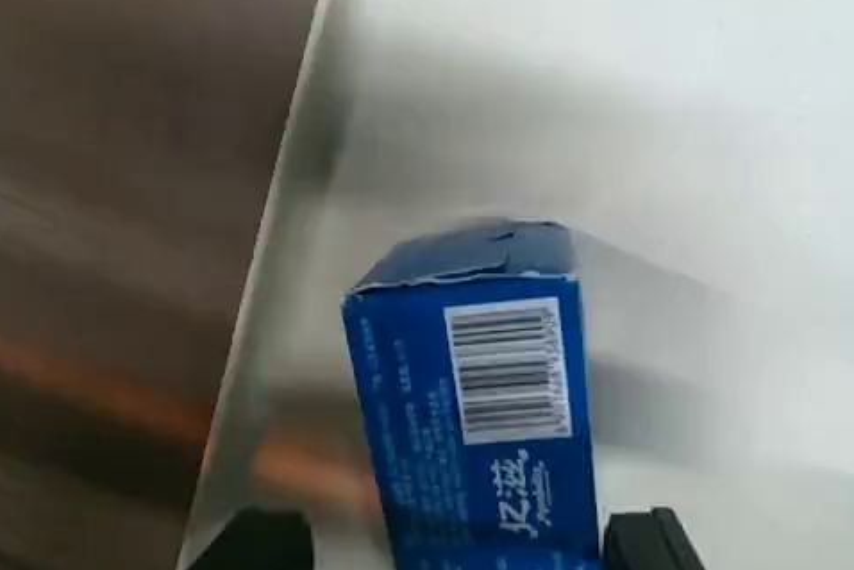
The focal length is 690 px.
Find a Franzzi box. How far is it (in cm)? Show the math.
Location: (463, 324)
Edges: (381, 490), (591, 472)
Span in pixels = √((591 − 381)² + (490 − 472)²) = 211 px
Real span ≈ 5.1 cm
Depth = focal length × real span ÷ span in pixels = 690 × 5.1 ÷ 211 = 16.7 cm
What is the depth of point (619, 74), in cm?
19.2
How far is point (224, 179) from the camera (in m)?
0.214
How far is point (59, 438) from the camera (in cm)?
25.0
